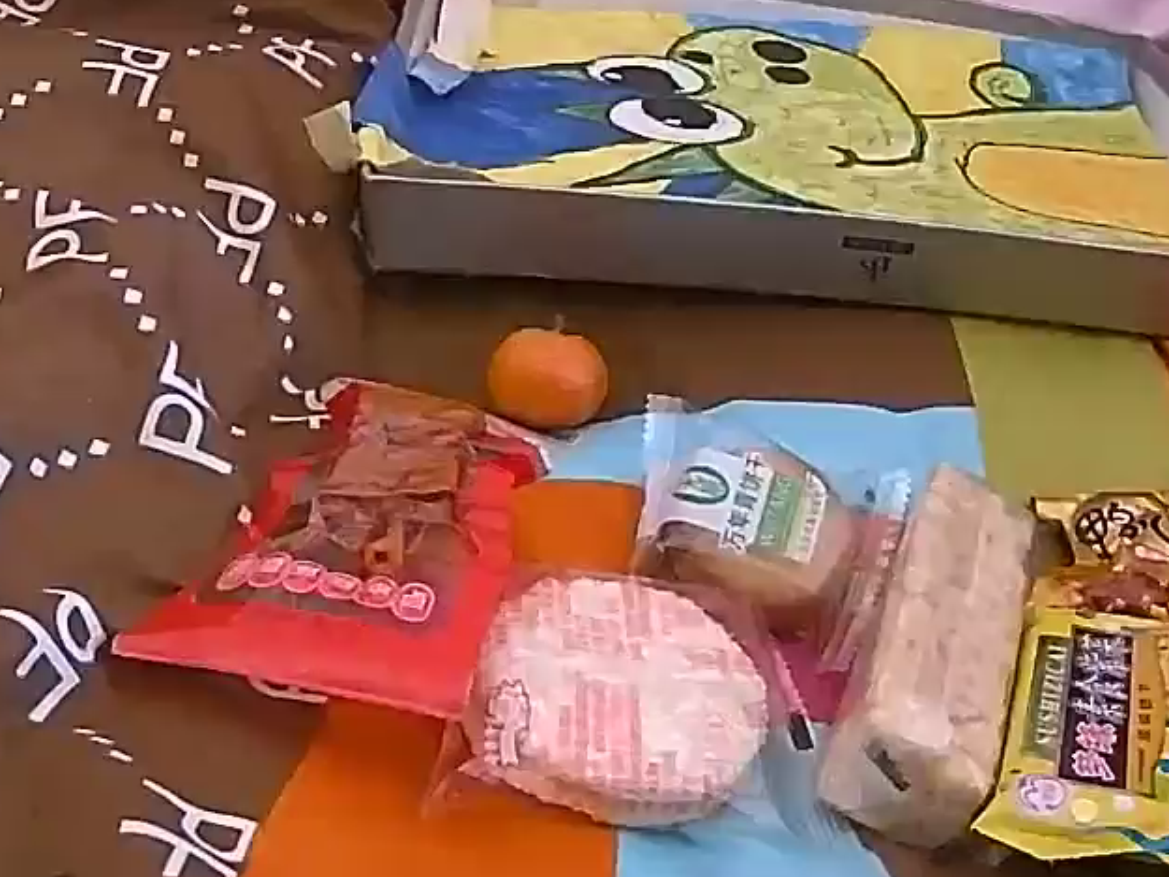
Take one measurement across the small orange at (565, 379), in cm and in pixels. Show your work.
Actual span ≈ 3.8 cm
Edges: (483, 379), (610, 379)
Apparent span = 610 - 483 = 127 px
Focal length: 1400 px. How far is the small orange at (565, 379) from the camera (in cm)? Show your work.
Depth = focal length × actual span / apparent span = 1400 × 3.8 / 127 = 41.9 cm
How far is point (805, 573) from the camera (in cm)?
35.0
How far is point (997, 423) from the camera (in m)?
0.41
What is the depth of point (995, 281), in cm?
41.9
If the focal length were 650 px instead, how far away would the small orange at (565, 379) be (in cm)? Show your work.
Depth = focal length × actual span / apparent span = 650 × 3.8 / 127 = 19.4 cm
